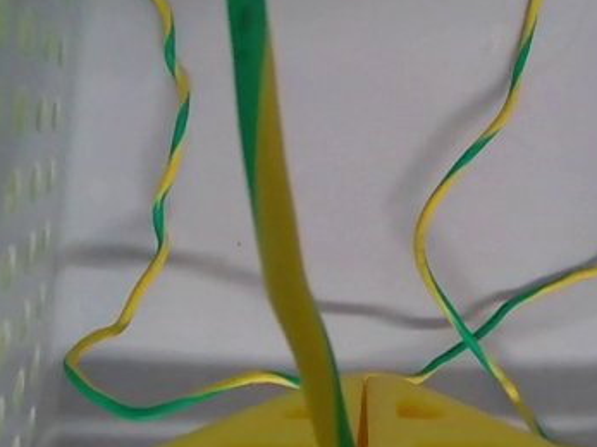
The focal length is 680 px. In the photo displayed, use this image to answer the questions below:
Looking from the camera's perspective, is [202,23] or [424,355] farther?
[424,355]

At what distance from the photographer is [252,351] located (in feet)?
0.645

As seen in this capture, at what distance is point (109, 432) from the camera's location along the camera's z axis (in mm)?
192

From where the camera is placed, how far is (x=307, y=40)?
18.5cm

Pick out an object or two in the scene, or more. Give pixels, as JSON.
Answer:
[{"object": "green-and-yellow cable", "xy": [257, 141]}]

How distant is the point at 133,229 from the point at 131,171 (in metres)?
0.016

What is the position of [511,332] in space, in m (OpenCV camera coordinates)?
(0.067, 0.034, 0.212)

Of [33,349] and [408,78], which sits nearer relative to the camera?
[33,349]

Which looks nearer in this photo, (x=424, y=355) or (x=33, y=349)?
(x=33, y=349)

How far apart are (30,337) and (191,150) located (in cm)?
6.0

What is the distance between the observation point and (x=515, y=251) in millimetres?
208

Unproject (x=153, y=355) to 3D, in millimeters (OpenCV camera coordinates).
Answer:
(-39, 35, 191)

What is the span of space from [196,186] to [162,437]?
7.0cm

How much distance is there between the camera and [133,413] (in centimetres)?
19.2

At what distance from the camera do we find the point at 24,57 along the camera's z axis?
12.8cm

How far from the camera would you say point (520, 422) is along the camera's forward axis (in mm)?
218

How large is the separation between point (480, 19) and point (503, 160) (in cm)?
4.3

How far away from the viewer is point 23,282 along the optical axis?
5.73 inches
